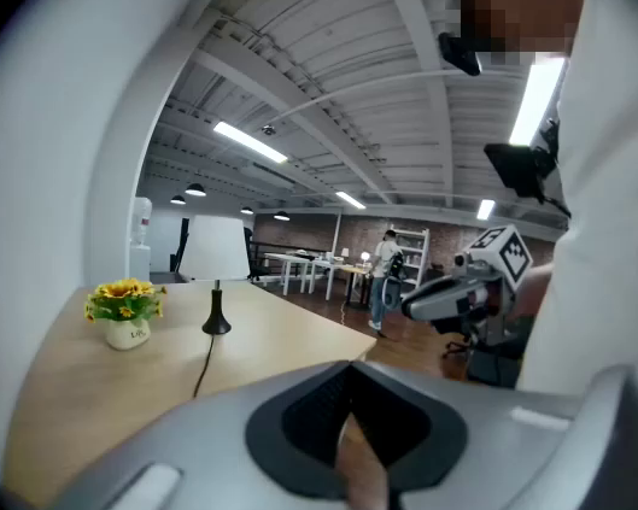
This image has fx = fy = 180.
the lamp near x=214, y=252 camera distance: 0.48 m
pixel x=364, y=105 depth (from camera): 1.92 m
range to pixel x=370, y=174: 3.39 m
